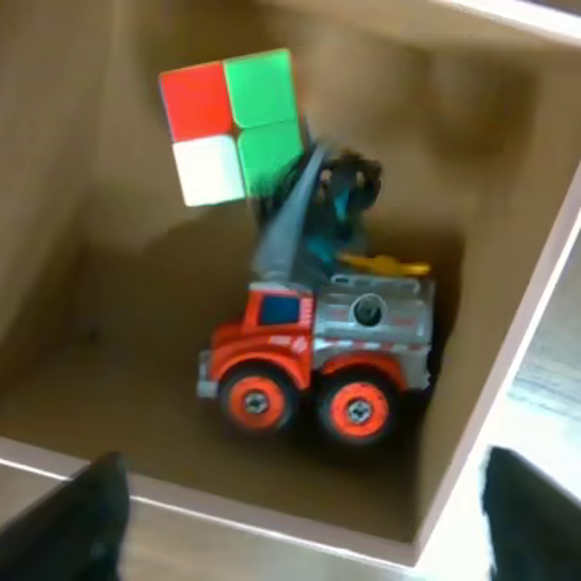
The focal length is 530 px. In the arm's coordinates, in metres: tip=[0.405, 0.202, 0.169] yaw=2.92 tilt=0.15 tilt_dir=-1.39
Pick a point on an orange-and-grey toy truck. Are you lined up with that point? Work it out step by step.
Orange-and-grey toy truck: pixel (326, 344)
Going straight down, the gripper lands at: (313, 280)
Error right in the picture ≈ 0.006 m
Error up in the picture ≈ -0.026 m
Picture right, in the arm's axes = (cos(yaw), sin(yaw)) = (cos(2.92), sin(2.92)) = (-0.976, 0.220)
Picture up, in the arm's axes = (-sin(yaw), cos(yaw)) = (-0.220, -0.976)
Move = error right * picture right + error up * picture up = 0.006 * (-0.976, 0.220) + (-0.026) * (-0.220, -0.976) = (0.000, 0.027) m
Target = tip + move = (0.405, 0.202) + (0.000, 0.027) = (0.405, 0.229) m
Distance to move = sqrt(0.000^2 + 0.027^2) = 0.027 m
Lined up (within 0.02 m)? 0.027 >= 0.02, so no
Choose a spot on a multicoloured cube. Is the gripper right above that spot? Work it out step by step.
Multicoloured cube: pixel (229, 97)
Going straight down, the gripper lands at: (313, 280)
Error right in the picture ≈ -0.032 m
Error up in the picture ≈ 0.073 m
Picture right, in the arm's axes = (cos(yaw), sin(yaw)) = (cos(2.92), sin(2.92)) = (-0.976, 0.220)
Picture up, in the arm's axes = (-sin(yaw), cos(yaw)) = (-0.220, -0.976)
Move = error right * picture right + error up * picture up = -0.032 * (-0.976, 0.220) + 0.073 * (-0.220, -0.976) = (0.015, -0.078) m
Target = tip + move = (0.405, 0.202) + (0.015, -0.078) = (0.420, 0.124) m
Distance to move = sqrt(0.015^2 + (-0.078)^2) = 0.079 m
Lined up (within 0.02 m)? 0.079 >= 0.02, so no
